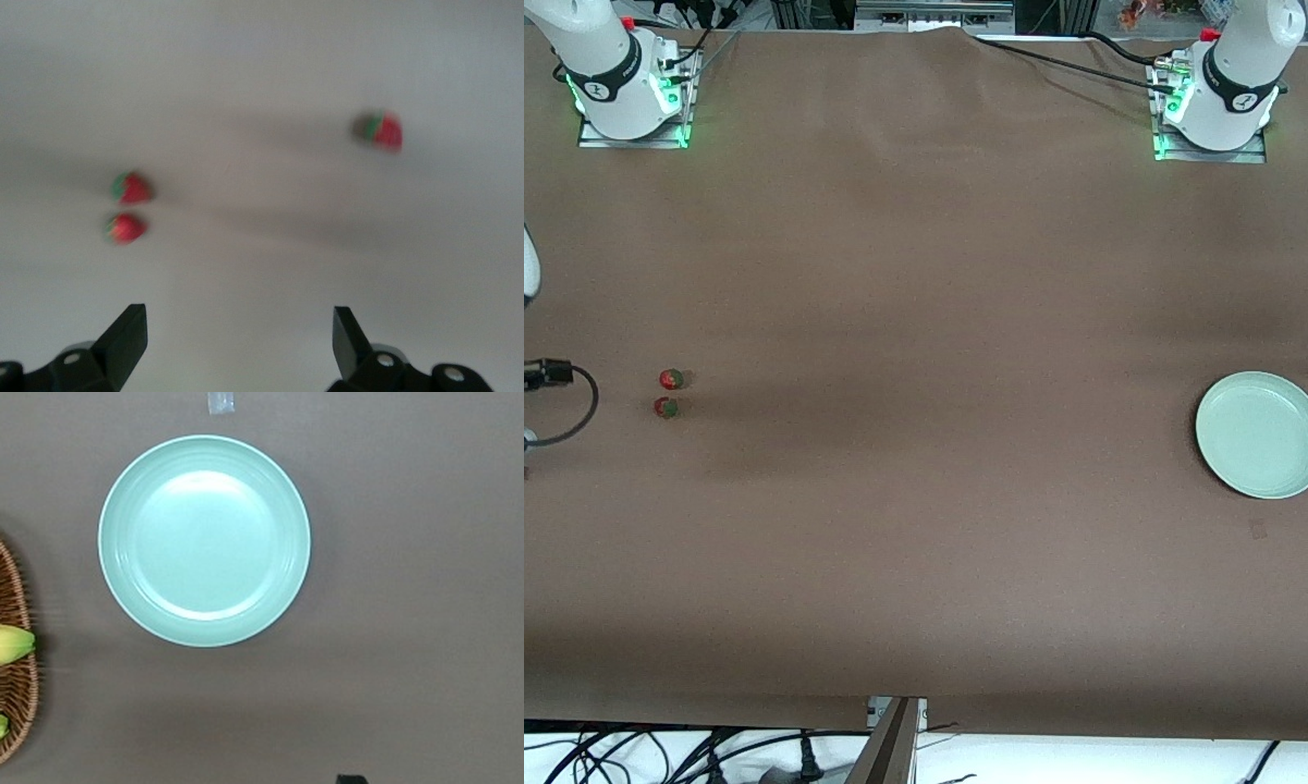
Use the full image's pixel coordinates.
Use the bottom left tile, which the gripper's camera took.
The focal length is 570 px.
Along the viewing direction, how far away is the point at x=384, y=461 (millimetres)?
551 millimetres
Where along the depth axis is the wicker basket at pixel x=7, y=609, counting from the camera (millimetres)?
540 millimetres
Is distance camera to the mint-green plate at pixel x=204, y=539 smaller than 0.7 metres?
yes
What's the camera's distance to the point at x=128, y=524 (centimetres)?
53.8 centimetres
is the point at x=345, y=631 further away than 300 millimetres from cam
yes
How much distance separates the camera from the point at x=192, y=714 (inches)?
22.6 inches
